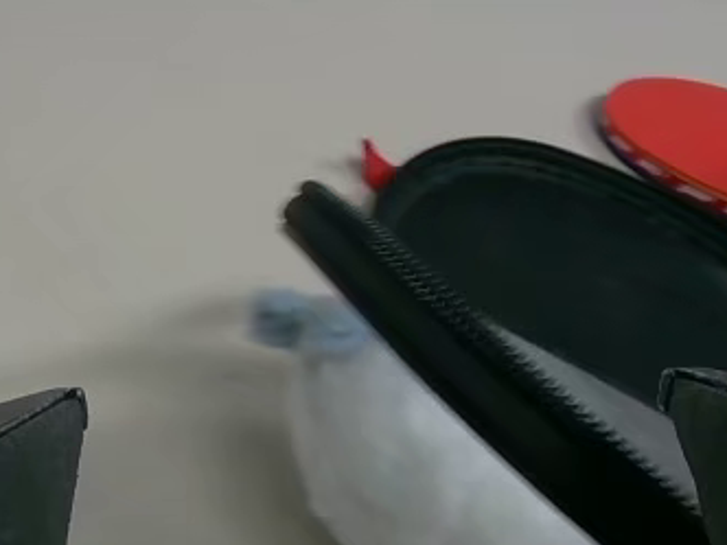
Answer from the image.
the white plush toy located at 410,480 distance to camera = 16.0 cm.
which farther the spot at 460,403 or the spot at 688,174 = The spot at 688,174.
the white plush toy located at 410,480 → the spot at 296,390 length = 2.8 cm.
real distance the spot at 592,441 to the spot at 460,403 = 1.7 cm.
